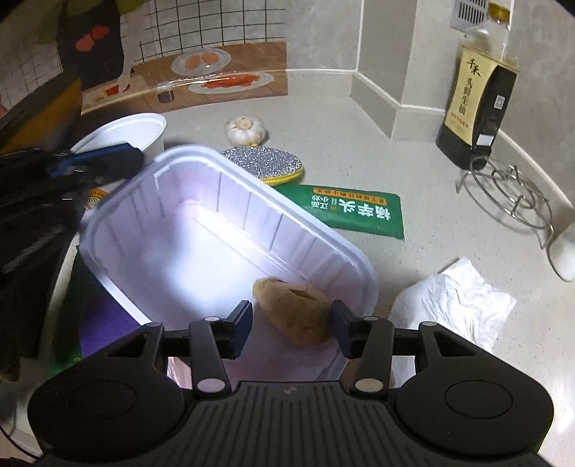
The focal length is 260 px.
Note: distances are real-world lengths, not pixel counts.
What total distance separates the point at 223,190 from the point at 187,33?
42.1cm

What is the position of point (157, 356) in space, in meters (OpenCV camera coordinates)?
(-0.039, 0.034, 0.066)

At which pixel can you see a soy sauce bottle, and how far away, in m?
(478, 96), 0.259 m

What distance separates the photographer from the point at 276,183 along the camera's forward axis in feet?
0.847

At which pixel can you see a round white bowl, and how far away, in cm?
(125, 132), 28.9 cm

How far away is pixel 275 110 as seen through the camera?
44.5 cm

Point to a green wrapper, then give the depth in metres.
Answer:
[352, 212], 0.244 metres

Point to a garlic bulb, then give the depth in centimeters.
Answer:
(246,129), 33.2 centimeters

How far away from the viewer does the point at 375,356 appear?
6.8 cm

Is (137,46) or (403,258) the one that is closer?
(403,258)

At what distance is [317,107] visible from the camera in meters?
0.455

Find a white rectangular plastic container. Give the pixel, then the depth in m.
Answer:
[201,230], 0.196 m

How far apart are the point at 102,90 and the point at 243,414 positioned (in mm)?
637

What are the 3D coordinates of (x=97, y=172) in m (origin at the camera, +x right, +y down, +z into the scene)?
(-0.105, -0.037, 0.115)

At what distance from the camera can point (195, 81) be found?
442 mm

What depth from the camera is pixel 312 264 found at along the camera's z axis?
0.167 m

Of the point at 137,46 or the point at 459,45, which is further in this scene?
the point at 137,46

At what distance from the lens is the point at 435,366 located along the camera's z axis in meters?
0.058

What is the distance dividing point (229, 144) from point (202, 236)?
0.728ft

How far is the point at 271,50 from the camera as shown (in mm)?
424

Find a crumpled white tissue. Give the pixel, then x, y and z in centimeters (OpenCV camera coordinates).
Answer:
(456, 305), at (12.2, 4.8, 16.6)

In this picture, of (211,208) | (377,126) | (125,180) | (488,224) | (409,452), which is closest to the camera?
(409,452)

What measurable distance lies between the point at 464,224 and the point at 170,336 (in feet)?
1.019
